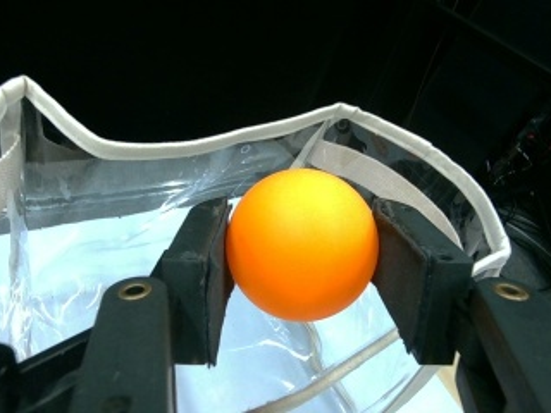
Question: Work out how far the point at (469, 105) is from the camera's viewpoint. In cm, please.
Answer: 129.2

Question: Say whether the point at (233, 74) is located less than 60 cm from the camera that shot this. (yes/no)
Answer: No.

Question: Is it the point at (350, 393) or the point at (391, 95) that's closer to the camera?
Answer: point at (350, 393)

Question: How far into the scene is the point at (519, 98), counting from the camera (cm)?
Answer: 124.4

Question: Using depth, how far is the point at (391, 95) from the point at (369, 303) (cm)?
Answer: 107.4

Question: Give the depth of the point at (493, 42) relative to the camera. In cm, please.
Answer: 96.2

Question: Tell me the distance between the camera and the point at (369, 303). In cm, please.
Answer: 40.7

